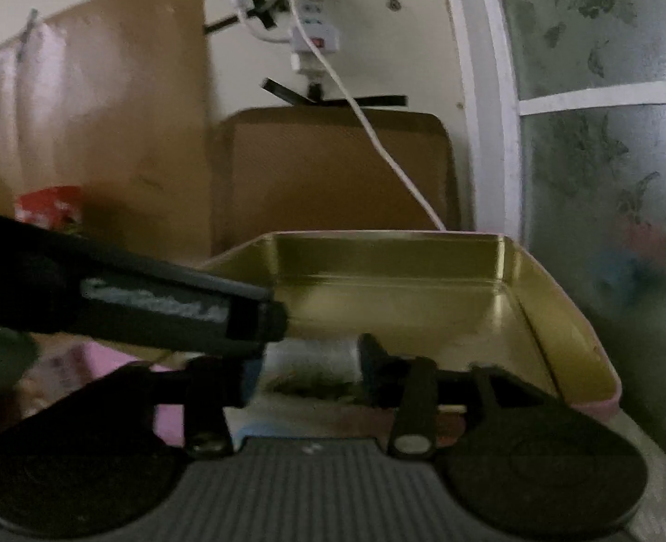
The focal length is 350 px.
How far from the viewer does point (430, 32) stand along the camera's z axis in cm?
43.1

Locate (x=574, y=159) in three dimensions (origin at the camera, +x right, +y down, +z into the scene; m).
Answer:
(0.284, -0.127, 0.316)

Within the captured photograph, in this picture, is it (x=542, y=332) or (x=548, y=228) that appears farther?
(x=548, y=228)

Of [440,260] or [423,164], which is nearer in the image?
[440,260]

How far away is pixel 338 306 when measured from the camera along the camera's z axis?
357 millimetres

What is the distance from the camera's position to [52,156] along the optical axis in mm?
410

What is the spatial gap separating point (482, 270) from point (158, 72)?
514mm

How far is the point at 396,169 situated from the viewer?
0.391 meters

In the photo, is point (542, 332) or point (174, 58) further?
point (174, 58)

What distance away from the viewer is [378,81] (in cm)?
45.0

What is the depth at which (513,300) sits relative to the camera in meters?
0.321

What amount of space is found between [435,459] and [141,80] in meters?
0.555

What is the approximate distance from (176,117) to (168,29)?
15.1 cm

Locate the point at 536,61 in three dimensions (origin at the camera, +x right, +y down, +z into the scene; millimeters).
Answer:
(271, -267, 330)

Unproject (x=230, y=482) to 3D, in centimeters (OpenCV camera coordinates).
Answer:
(-1.7, 3.7, 5.0)

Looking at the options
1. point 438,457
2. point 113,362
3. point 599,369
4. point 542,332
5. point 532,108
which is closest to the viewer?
point 438,457

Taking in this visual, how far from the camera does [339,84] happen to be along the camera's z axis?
0.357 meters

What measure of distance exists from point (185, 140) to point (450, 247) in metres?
0.381

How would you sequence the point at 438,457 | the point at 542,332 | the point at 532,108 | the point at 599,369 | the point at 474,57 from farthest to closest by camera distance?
the point at 474,57
the point at 532,108
the point at 542,332
the point at 599,369
the point at 438,457

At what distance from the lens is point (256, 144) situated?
1.436 ft

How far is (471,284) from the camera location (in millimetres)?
369

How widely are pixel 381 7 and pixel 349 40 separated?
0.083m

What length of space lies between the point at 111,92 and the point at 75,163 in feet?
0.425
